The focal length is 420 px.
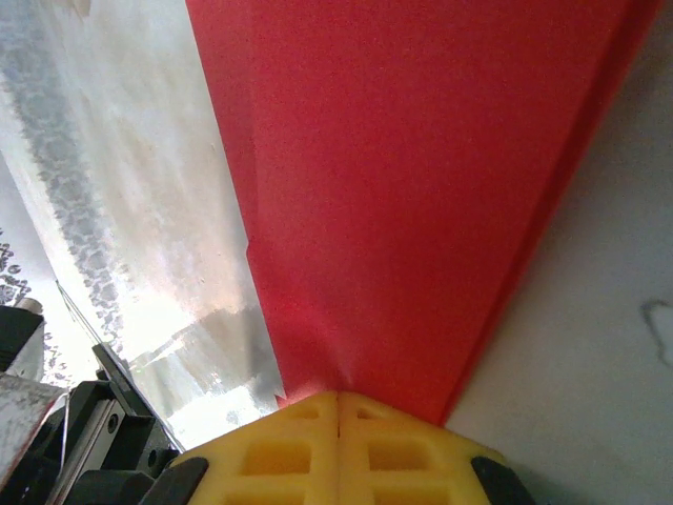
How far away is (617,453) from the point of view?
49 mm

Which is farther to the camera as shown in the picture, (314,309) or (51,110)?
(51,110)

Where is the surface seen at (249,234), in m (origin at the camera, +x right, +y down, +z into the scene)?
(-0.020, -0.005, 0.097)

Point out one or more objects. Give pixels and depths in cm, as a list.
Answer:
- rail (96, 443): 12.3 cm
- mottled table (589, 348): 4.7 cm
- red paper (400, 210): 5.9 cm

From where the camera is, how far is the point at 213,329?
5.74 inches

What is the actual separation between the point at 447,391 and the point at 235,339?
8.3cm

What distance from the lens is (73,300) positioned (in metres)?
0.533

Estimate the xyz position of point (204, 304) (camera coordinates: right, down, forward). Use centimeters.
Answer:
(-4.6, 1.6, 14.3)

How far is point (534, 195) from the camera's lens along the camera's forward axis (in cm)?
4.4

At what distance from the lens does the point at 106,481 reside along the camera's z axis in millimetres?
109

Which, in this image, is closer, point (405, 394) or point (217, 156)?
point (405, 394)

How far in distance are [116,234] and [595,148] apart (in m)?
0.212

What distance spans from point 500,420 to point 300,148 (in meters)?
0.053

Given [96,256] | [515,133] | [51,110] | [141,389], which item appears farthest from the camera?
[141,389]

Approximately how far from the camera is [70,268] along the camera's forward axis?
0.410 metres

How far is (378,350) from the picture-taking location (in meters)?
0.076

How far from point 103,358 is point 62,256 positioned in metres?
0.120

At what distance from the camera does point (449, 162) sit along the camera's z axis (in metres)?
0.050
